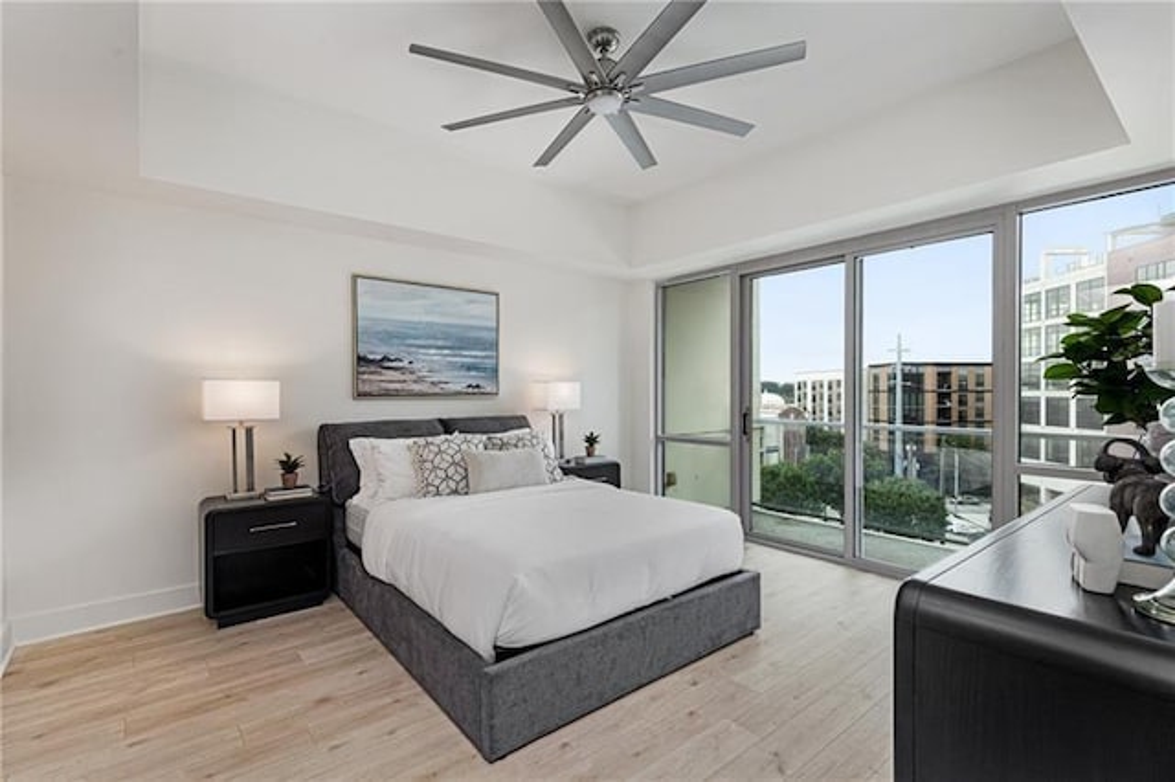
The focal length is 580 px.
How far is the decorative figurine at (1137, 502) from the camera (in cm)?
111.7
